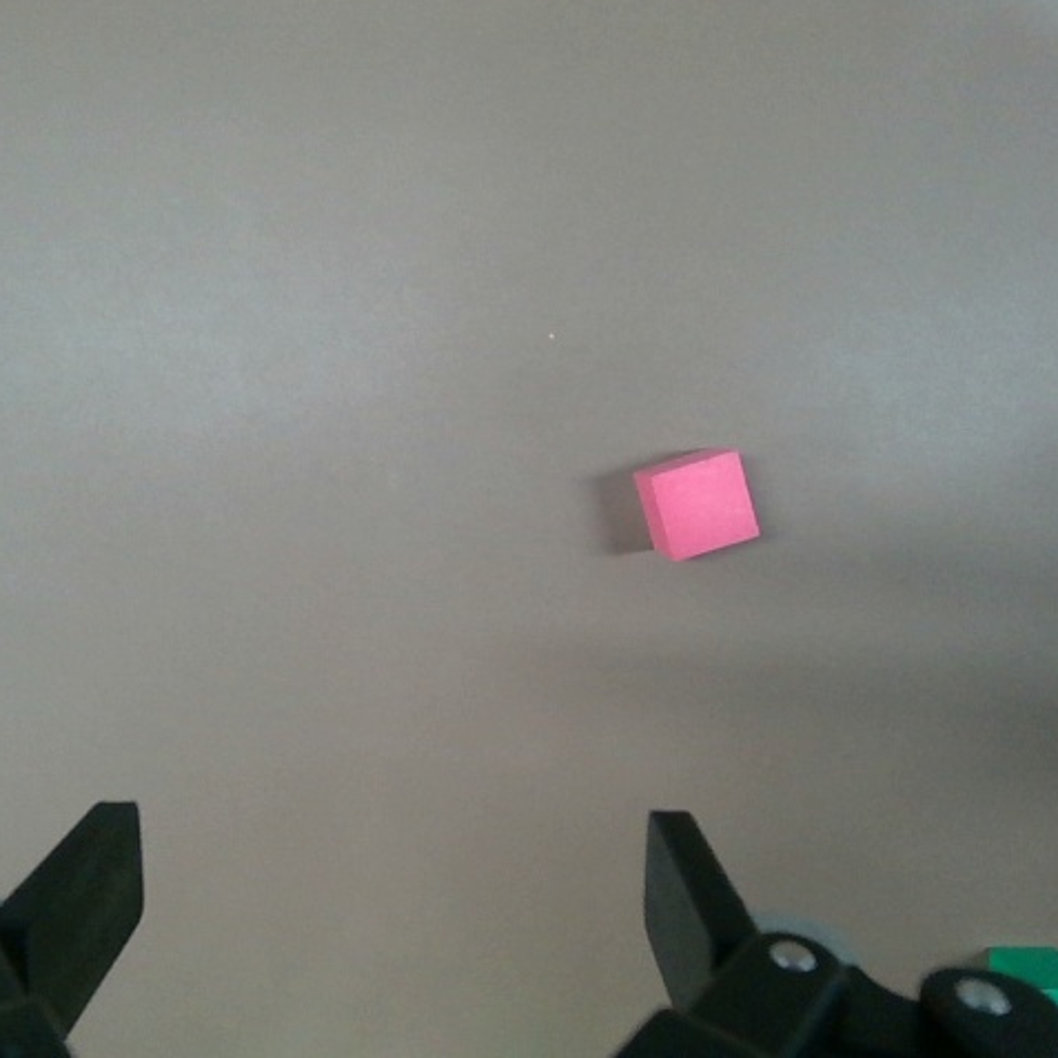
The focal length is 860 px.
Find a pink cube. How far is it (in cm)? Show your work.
Pixel: (695, 493)
Endpoints: (645, 518), (745, 489)
Size in pixels = sqrt((745 - 645)^2 + (518 - 489)^2) = 104 px
Physical size: about 6.7 cm
Depth = focal length * physical size / size in pixels = 860 * 6.7 / 104 = 55.4 cm
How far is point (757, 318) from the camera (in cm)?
60.5
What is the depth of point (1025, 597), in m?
0.622
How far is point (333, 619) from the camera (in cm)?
64.3
